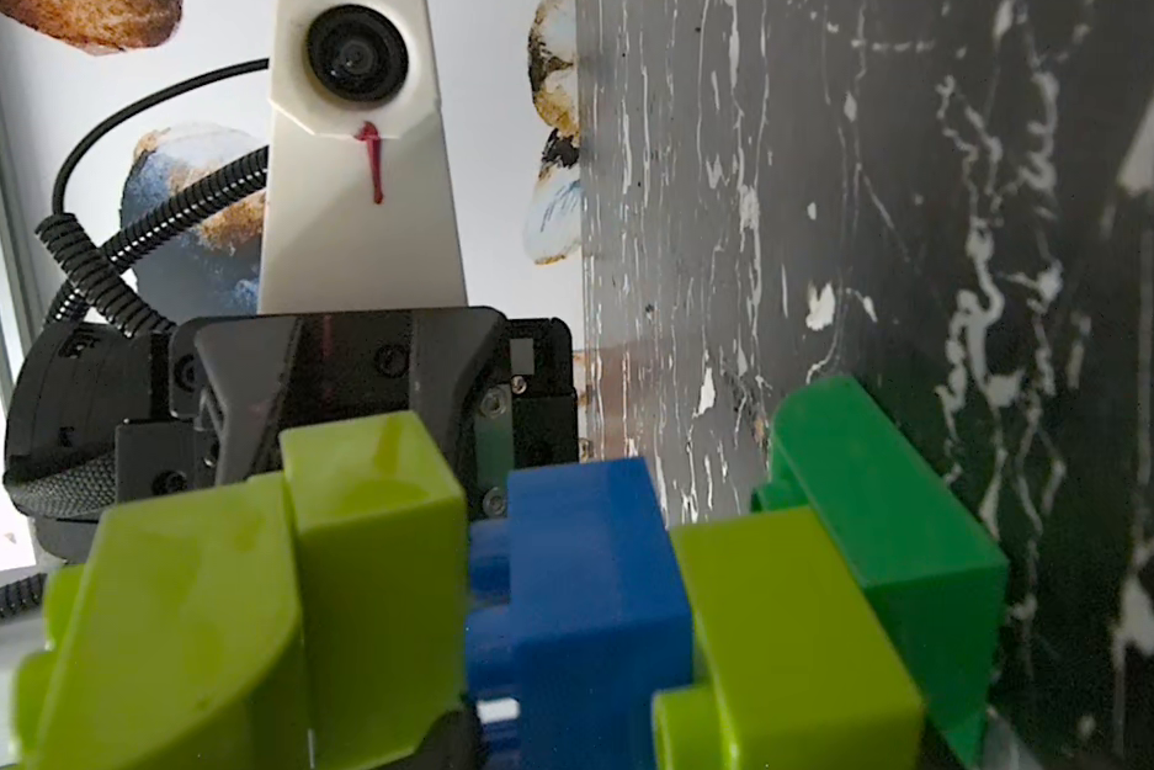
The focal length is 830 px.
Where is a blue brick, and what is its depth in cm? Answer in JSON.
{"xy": [594, 621], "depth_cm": 8.3}
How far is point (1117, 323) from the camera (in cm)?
7.3
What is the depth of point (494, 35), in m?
0.629
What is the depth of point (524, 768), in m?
0.084
